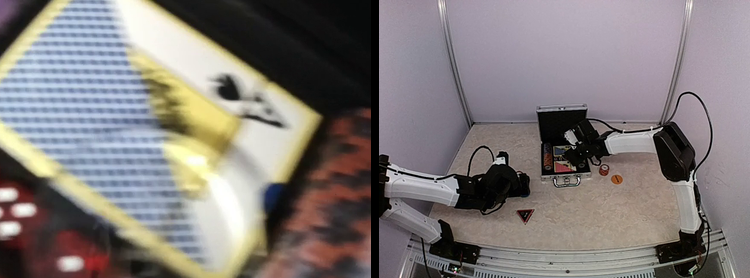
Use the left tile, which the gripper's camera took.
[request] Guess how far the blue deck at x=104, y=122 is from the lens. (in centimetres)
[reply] 12.5 cm.
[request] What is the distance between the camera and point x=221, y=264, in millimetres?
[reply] 121 mm.
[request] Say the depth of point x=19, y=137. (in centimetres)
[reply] 11.9 cm.
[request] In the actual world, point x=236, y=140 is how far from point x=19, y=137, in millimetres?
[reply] 63 mm.
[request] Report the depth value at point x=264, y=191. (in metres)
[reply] 0.127 m.
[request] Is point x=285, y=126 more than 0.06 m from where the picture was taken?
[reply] Yes.
